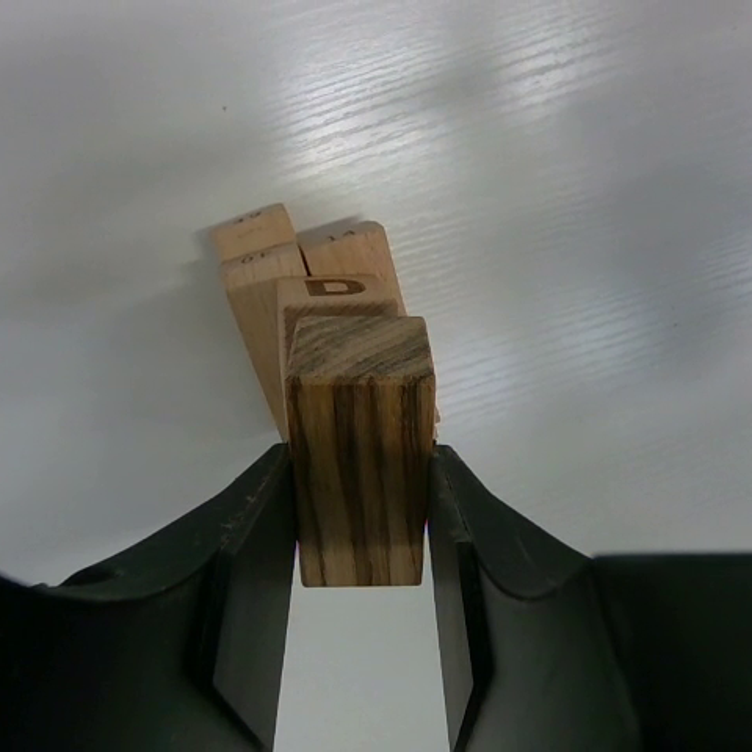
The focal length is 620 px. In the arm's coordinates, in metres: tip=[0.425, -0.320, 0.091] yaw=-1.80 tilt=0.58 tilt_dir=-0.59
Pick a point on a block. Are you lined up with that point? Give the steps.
Block: at (361, 383)
Spot straight below the gripper: (362, 453)
Gap right in the image ~ -0.004 m
Gap up in the image ~ 0.026 m
Image right, in the arm's axes = (cos(yaw), sin(yaw)) = (cos(-1.80), sin(-1.80)) = (-0.227, -0.974)
Image up, in the arm's axes = (-sin(yaw), cos(yaw)) = (0.974, -0.227)
Move = gap right * image right + gap up * image up = -0.004 * (-0.227, -0.974) + 0.026 * (0.974, -0.227) = (0.026, -0.002) m
Goal = tip + move = (0.425, -0.320) + (0.026, -0.002) = (0.451, -0.322) m
Length of the move = sqrt(0.026**2 + (-0.002)**2) = 0.026 m
Lined up (within 0.02 m)? 0.026 >= 0.02, so no
